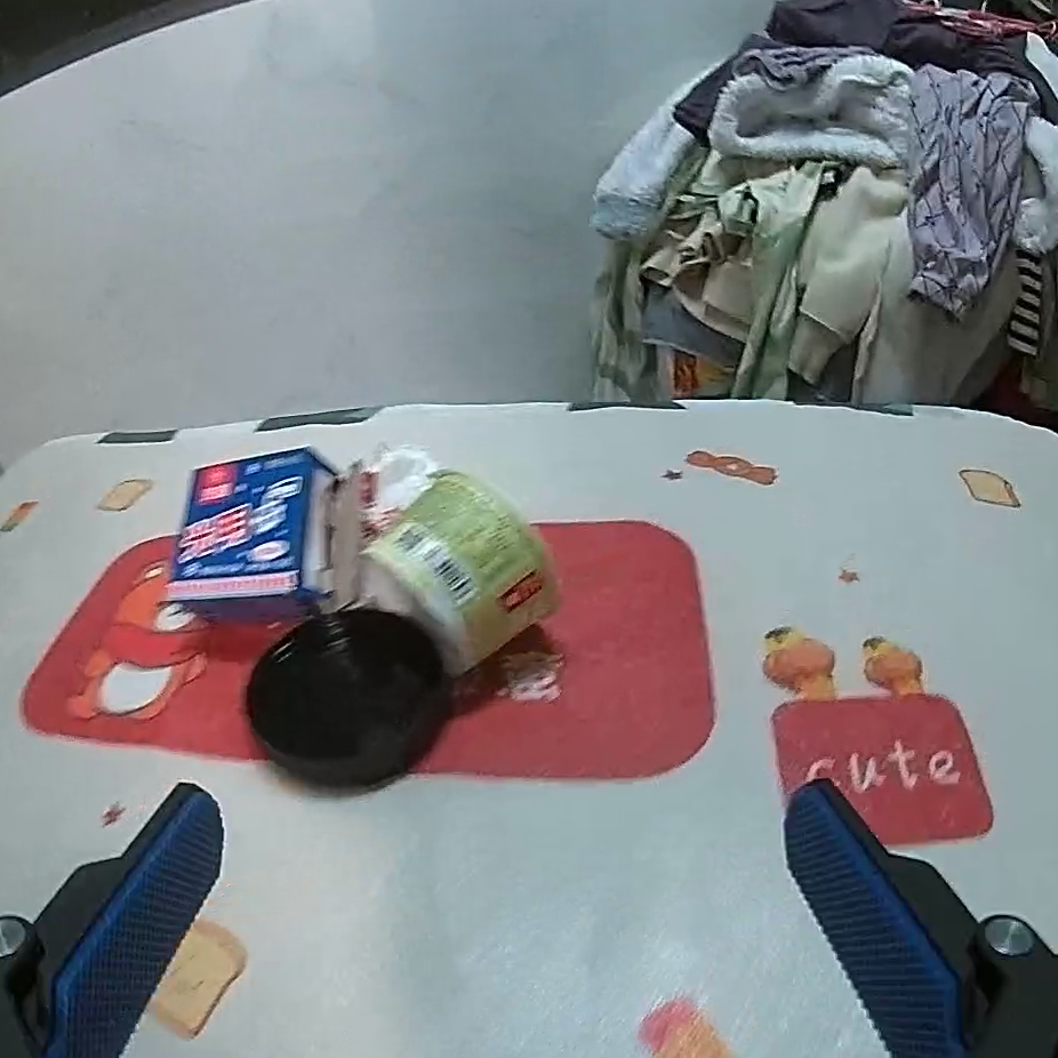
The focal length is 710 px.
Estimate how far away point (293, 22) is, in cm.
77.7
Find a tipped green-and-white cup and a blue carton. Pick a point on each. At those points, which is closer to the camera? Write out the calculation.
Tipped green-and-white cup: pixel (466, 572), depth ≈ 28.3 cm
Blue carton: pixel (249, 538), depth ≈ 33.7 cm
Depths: 28.3 < 33.7
Closer: tipped green-and-white cup
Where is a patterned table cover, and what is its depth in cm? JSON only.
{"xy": [506, 915], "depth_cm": 23.3}
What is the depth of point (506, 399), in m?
1.235
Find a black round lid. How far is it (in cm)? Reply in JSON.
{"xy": [346, 704], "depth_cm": 30.7}
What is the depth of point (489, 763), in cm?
28.6
